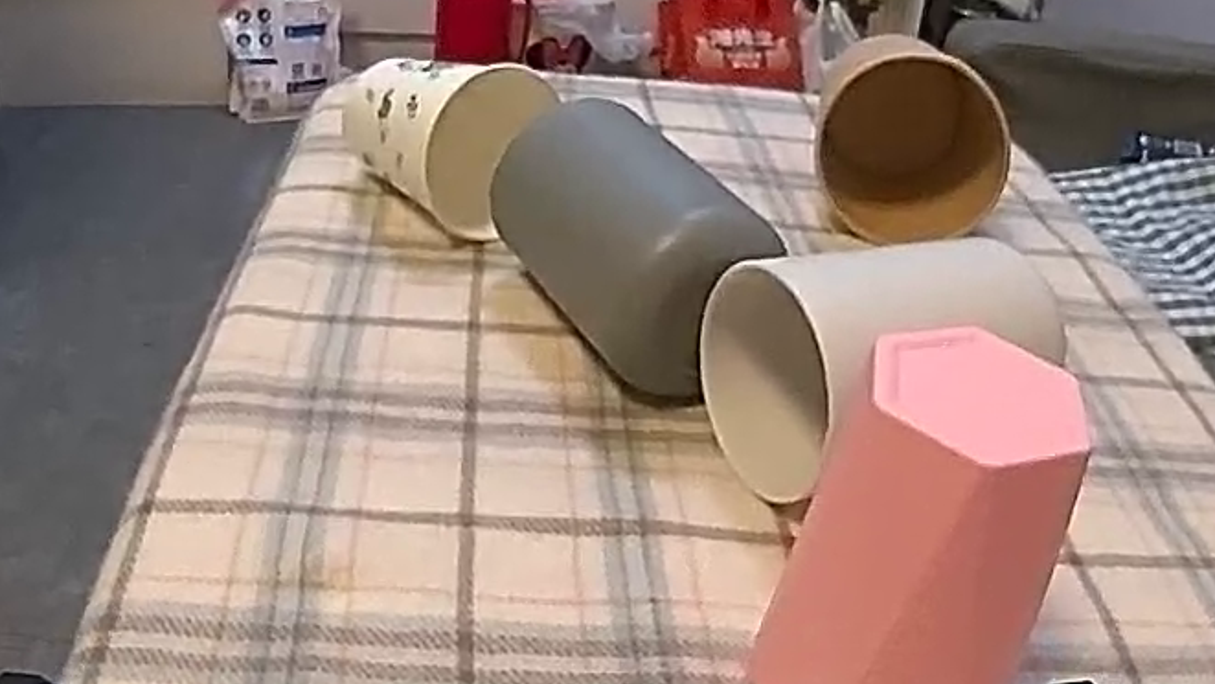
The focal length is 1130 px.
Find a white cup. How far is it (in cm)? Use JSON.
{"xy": [772, 398], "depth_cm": 34.5}
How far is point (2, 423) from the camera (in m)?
1.141
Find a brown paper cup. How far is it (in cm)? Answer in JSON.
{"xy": [916, 140], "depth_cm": 53.2}
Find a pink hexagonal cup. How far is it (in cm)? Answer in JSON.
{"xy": [885, 655], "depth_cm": 23.0}
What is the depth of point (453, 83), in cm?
42.7
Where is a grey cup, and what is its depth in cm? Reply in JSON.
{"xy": [609, 216], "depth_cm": 36.0}
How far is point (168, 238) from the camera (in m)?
1.519
